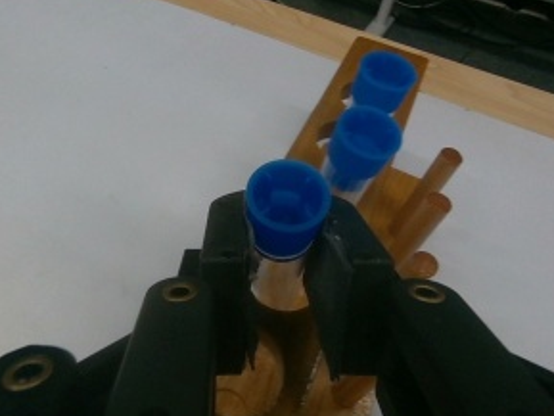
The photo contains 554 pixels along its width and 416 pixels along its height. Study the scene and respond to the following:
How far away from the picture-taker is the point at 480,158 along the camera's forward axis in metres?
0.29

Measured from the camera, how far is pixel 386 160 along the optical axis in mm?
86

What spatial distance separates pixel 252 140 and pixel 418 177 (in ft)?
0.35

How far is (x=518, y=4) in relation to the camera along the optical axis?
5.952 ft

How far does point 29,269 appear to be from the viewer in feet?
0.64

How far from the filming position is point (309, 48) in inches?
15.14

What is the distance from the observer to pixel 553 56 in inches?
66.50

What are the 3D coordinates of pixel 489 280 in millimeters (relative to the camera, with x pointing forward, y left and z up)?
(232, -112, -39)

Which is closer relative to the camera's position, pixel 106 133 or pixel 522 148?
pixel 106 133

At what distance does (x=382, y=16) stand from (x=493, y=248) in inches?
60.56

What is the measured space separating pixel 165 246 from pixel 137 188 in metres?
0.04

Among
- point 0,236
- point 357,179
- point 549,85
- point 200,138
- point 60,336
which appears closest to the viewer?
point 357,179

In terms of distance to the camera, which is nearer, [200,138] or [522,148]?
[200,138]

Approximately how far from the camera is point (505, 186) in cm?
27.8

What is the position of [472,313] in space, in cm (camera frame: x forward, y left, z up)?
(6.9, -3.1, -1.7)

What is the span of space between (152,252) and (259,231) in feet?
0.47

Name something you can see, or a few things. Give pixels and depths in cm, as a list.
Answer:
- wooden rack (388, 198): 23.6 cm

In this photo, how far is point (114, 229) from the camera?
0.21 meters
